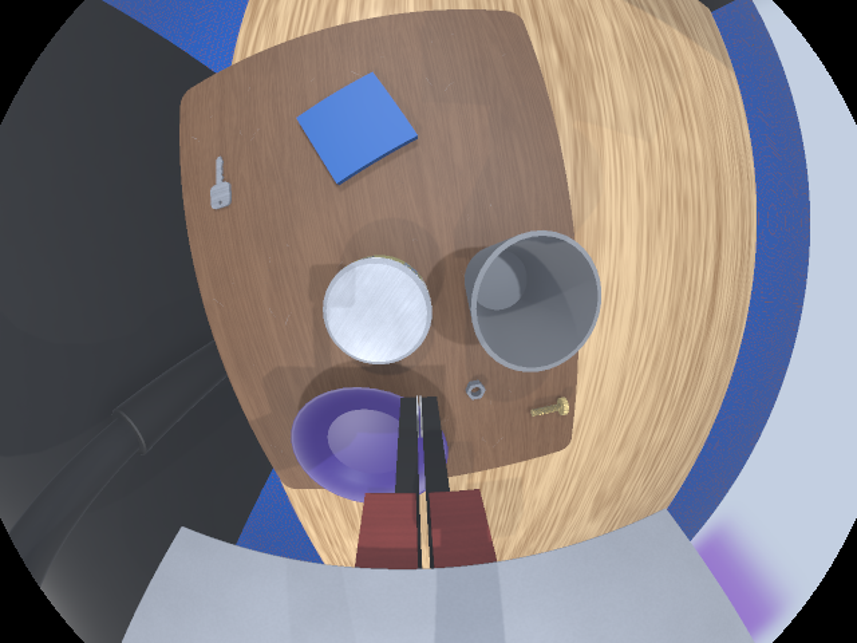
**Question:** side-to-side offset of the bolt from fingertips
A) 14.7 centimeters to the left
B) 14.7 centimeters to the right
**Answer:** B

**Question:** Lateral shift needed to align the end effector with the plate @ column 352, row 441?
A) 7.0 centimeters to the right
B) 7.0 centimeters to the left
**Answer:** B

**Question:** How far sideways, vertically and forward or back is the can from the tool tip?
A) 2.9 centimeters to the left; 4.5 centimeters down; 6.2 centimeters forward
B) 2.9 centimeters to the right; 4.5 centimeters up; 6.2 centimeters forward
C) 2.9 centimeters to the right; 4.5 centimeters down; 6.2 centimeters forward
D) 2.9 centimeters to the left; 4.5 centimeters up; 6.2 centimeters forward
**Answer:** D

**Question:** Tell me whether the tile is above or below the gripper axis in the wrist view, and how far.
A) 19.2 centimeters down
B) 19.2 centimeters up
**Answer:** B

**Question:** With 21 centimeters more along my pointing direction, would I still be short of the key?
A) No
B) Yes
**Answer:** A

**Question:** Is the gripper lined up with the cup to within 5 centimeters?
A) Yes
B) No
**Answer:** B

